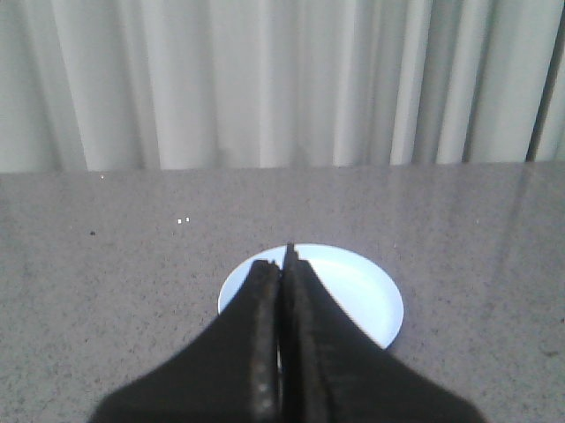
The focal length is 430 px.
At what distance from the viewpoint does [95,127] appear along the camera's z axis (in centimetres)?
73.9

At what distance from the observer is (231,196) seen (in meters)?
0.681

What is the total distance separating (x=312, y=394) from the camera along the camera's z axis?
6.8 centimetres

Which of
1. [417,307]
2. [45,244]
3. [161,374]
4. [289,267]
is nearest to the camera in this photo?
[161,374]

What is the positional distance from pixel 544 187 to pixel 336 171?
32.7 centimetres

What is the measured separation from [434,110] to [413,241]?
302 millimetres

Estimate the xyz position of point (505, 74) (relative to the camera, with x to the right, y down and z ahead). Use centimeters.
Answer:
(37.3, -19.8, 73.3)

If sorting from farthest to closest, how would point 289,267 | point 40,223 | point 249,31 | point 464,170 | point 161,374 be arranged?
point 464,170, point 249,31, point 40,223, point 289,267, point 161,374

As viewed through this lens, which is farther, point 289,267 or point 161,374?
point 289,267

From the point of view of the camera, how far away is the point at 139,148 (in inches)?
30.97

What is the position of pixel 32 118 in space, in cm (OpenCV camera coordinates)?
(-42.9, -12.6, 74.6)

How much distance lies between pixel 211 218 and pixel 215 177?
0.137 m

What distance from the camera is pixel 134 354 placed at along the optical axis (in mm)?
407

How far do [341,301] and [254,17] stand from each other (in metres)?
0.451

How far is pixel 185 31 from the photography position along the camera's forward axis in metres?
0.677

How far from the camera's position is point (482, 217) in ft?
2.004

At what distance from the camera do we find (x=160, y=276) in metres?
0.508

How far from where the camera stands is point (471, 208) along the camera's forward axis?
634 millimetres

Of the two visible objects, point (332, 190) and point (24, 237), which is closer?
point (24, 237)

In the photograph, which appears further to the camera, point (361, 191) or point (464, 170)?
point (464, 170)

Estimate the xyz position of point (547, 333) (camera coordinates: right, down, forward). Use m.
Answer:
(0.252, 0.135, 0.415)

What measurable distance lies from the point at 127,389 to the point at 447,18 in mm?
751

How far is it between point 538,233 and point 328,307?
0.580m
